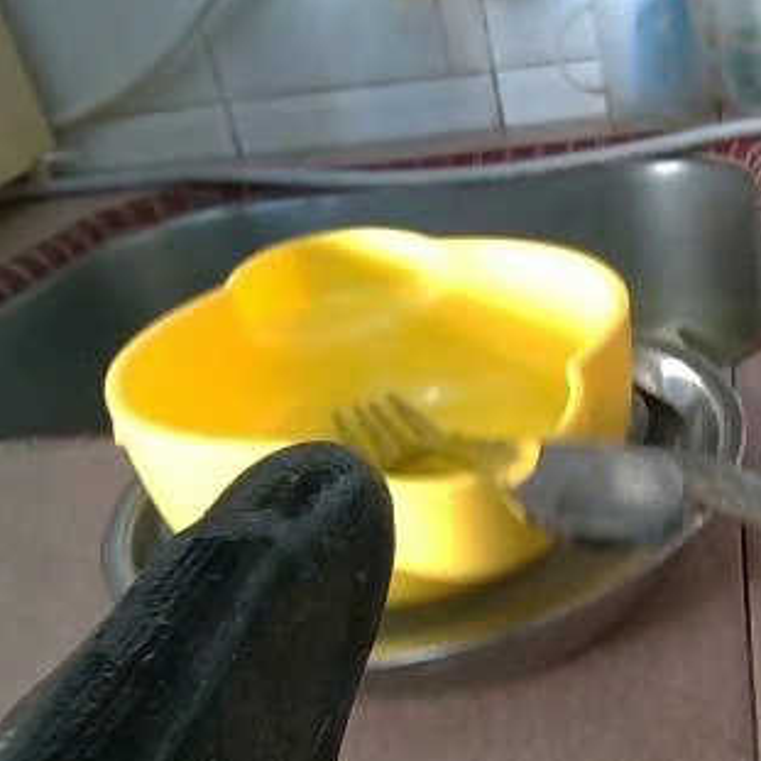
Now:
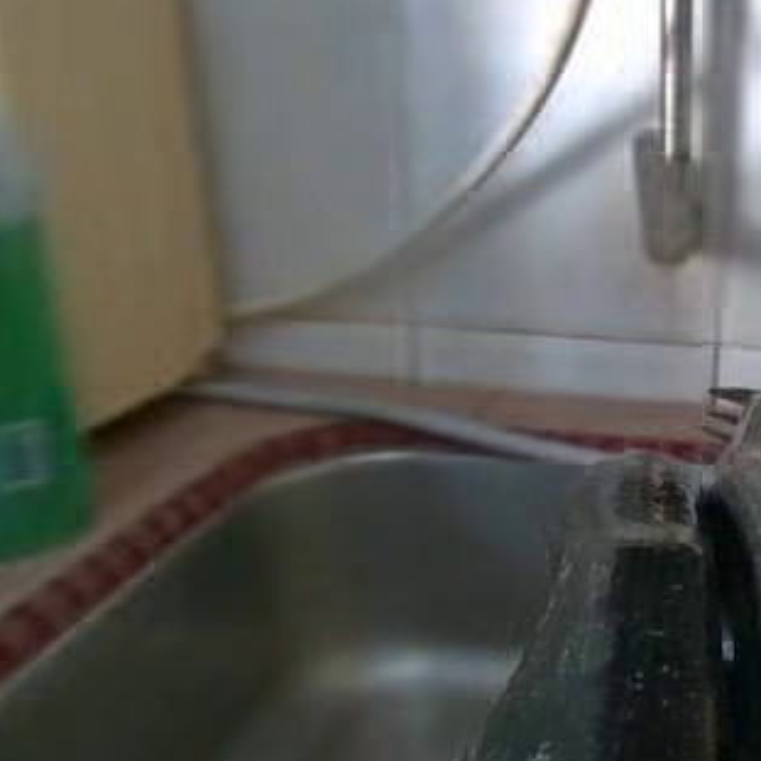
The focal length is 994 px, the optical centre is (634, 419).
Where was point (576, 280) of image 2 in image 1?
[355, 31]
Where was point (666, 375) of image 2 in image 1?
[454, 106]
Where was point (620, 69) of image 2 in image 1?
out of view
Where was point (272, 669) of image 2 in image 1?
hidden
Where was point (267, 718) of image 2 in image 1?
hidden
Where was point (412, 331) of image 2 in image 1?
[224, 108]
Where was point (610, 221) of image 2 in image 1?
out of view
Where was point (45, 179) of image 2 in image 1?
out of view
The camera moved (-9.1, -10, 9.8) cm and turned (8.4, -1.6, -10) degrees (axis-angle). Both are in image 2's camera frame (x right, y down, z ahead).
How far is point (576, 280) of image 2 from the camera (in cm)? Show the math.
In image 1: (355, 31)
Lens distortion: small
Corrected for the turn = (355, 31) rotated by (-8.4, 1.6, 10) degrees = (452, 155)
Parallax in y = 155 - 280 = -125 px
Pixels from centre = 155 - 419 = -264 px
Depth = (focal length * move down - pixels from centre * move ahead) / parallax = (994 * (-10) - (-264) * 9.8) / (-125) = (-9940 - (-2587.2)) / (-125) = -7352.8 / (-125) = 58.8 cm
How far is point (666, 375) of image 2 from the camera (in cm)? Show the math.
In image 1: (454, 106)
Lens distortion: small
Corrected for the turn = (454, 106) rotated by (-8.4, 1.6, 10) degrees = (531, 238)
Parallax in y = 238 - 375 = -137 px
Pixels from centre = 238 - 419 = -181 px
Depth = (focal length * move down - pixels from centre * move ahead) / parallax = (994 * (-10) - (-181) * 9.8) / (-137) = (-9940 - (-1773.8)) / (-137) = -8166.2 / (-137) = 59.6 cm
